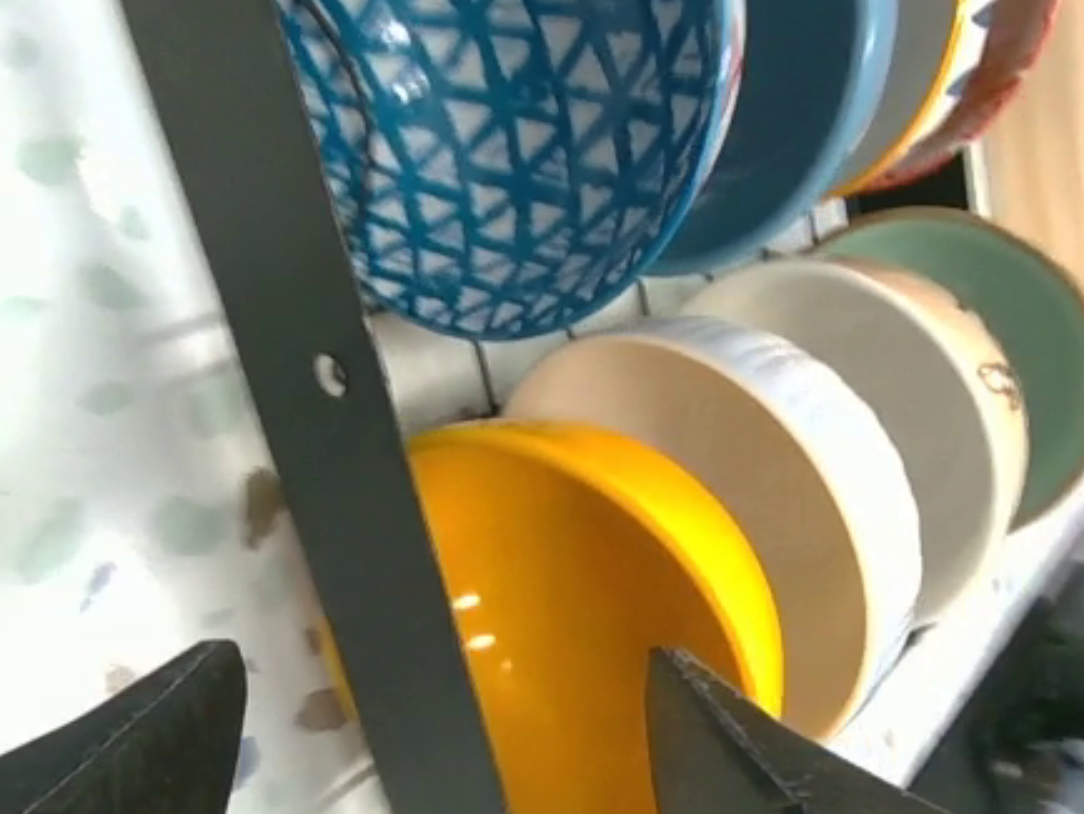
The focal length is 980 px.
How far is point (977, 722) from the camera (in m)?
0.544
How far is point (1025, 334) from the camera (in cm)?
30.2
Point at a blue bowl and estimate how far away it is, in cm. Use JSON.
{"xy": [516, 58], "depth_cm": 23.6}
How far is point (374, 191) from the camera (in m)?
0.239
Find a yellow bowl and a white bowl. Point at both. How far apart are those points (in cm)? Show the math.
Yellow bowl: at (589, 557), depth ~ 21.7 cm
White bowl: at (734, 401), depth ~ 20.6 cm
Difference in the image plane ~ 4.5 cm
Depth difference = 21.7 - 20.6 = 1.1 cm
Straight-line distance = sqrt(difference in the image plane**2 + depth difference**2) = sqrt(4.5**2 + 1.1**2) = 4.6 cm
